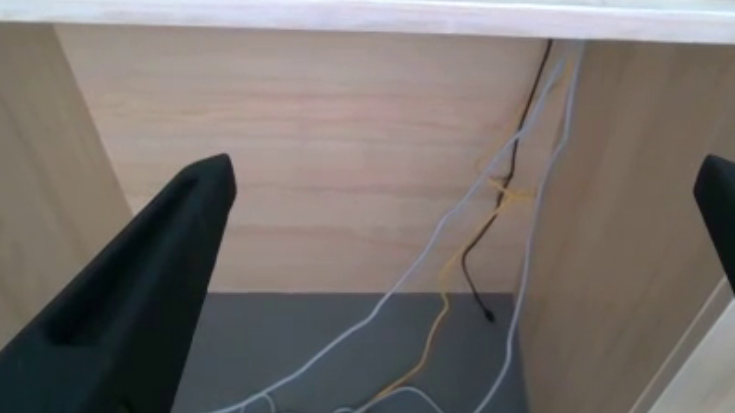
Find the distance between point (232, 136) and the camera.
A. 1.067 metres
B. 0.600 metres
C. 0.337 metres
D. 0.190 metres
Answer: A
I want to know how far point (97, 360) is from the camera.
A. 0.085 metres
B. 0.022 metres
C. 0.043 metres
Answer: A
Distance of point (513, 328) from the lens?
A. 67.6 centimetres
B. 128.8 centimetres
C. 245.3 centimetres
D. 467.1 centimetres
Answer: B
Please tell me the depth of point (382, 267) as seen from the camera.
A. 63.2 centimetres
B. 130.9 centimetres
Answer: B
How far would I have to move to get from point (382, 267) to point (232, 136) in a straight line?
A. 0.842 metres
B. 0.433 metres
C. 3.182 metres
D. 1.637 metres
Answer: B
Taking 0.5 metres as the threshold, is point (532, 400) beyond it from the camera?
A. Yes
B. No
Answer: A
